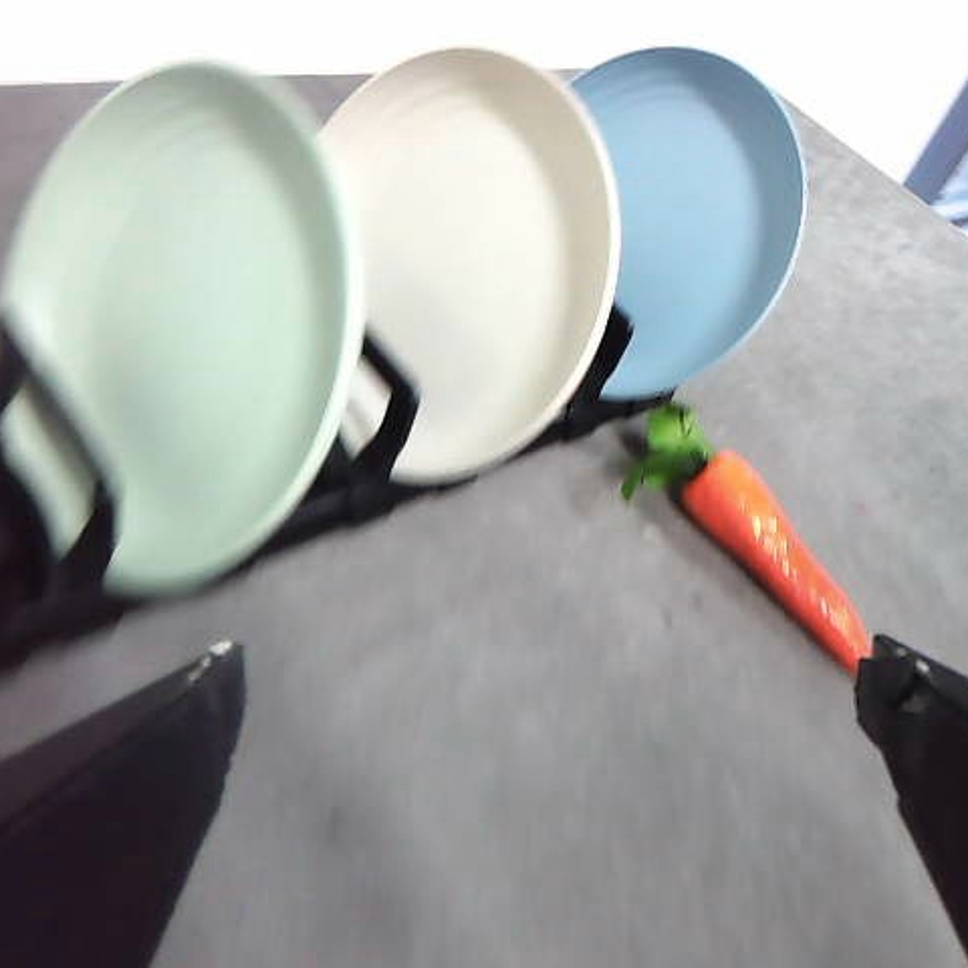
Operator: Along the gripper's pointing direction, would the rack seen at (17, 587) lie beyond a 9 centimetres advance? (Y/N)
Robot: Y
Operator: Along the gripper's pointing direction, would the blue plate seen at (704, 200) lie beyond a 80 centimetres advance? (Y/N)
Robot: N
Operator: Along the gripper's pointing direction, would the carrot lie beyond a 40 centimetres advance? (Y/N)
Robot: N
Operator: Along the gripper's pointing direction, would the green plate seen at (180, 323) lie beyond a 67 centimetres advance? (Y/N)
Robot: N
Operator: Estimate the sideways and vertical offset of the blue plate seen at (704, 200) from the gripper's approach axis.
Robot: right: 8.5 centimetres, then up: 4.1 centimetres
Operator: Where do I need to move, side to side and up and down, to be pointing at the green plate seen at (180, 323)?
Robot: left: 15.7 centimetres, then up: 0.1 centimetres
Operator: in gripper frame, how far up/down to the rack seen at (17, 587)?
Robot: down: 8.8 centimetres
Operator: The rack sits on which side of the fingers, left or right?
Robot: left
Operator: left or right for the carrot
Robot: right
